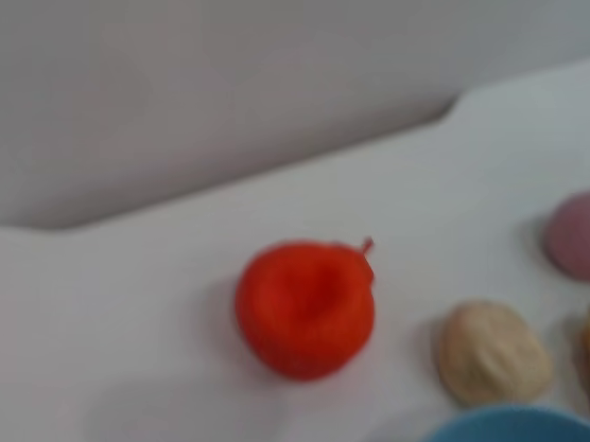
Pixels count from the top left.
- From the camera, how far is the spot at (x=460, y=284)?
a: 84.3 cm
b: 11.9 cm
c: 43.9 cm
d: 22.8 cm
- c: 43.9 cm
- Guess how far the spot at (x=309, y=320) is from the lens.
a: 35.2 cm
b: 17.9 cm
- a: 35.2 cm
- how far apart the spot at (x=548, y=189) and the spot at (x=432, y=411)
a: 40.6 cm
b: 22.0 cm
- b: 22.0 cm
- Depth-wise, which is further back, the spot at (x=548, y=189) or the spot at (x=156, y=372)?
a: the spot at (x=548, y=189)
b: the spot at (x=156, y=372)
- a: the spot at (x=548, y=189)
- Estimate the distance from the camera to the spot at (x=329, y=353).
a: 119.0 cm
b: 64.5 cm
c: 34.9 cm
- c: 34.9 cm
